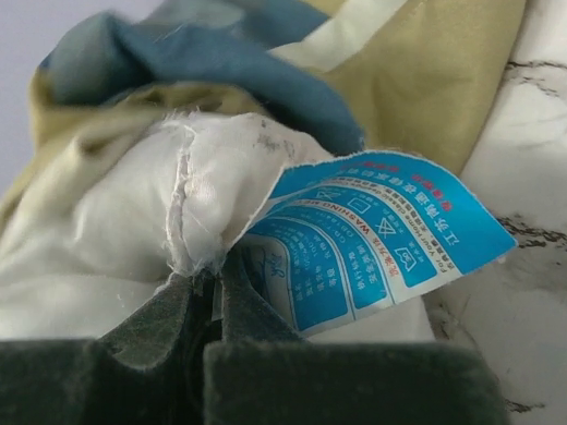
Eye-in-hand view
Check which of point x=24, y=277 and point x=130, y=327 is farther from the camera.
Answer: Point x=24, y=277
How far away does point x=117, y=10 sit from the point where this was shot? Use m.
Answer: 0.569 m
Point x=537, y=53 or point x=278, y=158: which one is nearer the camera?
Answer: Point x=278, y=158
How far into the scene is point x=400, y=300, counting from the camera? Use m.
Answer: 0.109 m
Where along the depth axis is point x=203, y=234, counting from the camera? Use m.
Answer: 0.120 m
